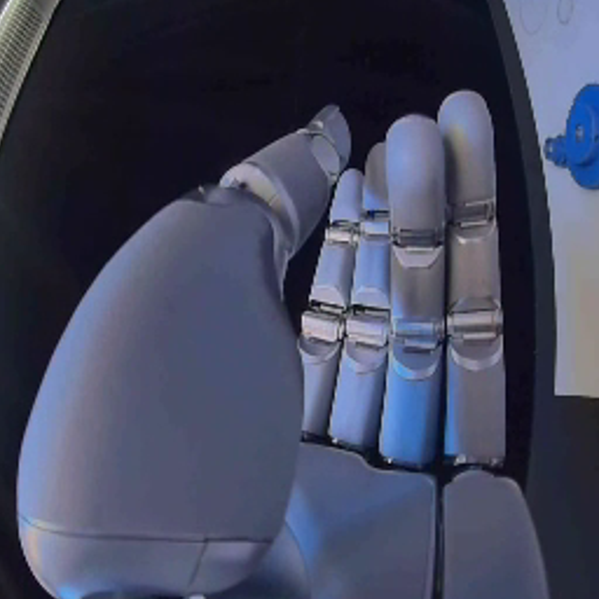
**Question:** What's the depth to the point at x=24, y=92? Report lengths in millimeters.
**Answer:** 954mm.

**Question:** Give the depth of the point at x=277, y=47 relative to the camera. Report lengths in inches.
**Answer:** 25.1in.

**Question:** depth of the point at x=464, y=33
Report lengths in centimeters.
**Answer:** 55.1cm.

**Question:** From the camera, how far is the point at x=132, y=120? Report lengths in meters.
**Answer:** 0.719m.

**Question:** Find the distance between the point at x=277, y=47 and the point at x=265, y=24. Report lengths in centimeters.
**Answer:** 8.3cm.

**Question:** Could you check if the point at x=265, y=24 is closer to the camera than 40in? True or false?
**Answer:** True.

